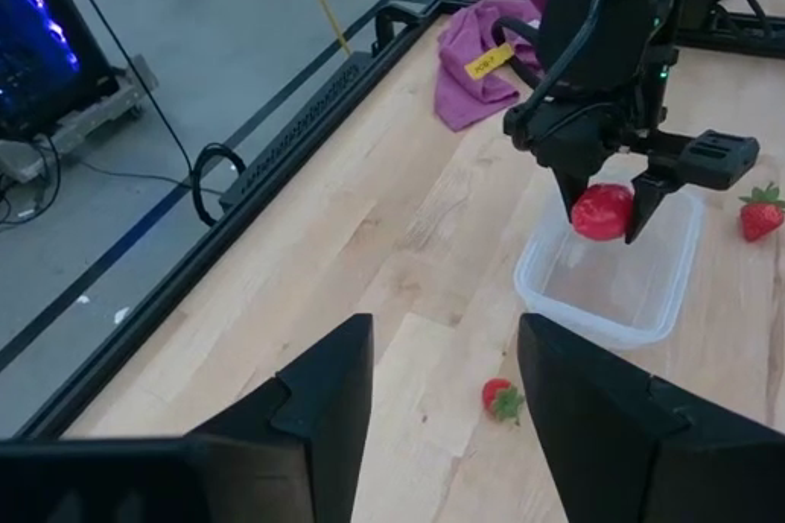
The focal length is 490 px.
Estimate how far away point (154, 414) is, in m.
0.401
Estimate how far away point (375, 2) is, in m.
2.688
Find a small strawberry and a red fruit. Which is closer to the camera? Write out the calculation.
Small strawberry: pixel (764, 212), depth: about 43.6 cm
Red fruit: pixel (603, 209), depth: about 38.0 cm
Comparison: 38.0 < 43.6
Closer to the camera: red fruit
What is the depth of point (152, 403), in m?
0.407
